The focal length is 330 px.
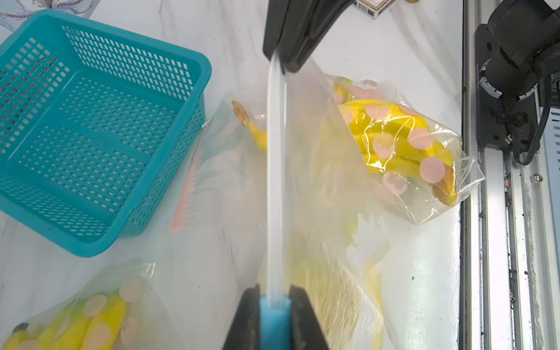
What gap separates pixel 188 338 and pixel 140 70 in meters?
0.359

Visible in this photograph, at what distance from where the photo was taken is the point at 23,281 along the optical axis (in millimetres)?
463

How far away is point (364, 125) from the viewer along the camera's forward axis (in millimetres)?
376

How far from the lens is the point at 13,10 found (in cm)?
52.9

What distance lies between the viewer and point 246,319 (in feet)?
0.280

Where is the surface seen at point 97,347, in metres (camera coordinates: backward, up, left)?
(-0.351, -0.155, 0.180)

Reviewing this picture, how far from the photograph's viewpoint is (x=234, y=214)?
456 millimetres

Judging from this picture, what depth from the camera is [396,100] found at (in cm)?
47.3

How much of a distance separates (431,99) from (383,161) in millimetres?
174

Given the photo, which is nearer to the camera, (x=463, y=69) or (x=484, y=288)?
(x=484, y=288)

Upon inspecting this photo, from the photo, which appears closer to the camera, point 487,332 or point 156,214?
point 487,332

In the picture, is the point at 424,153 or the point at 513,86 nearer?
the point at 424,153

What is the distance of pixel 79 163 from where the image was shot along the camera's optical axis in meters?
0.510

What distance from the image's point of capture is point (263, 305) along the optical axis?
0.307ft

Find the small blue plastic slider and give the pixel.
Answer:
(275, 336)

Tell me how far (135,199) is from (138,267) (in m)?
0.118

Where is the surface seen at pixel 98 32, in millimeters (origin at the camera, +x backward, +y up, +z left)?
(-471, 202, 275)

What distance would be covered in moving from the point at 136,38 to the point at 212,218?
0.263m
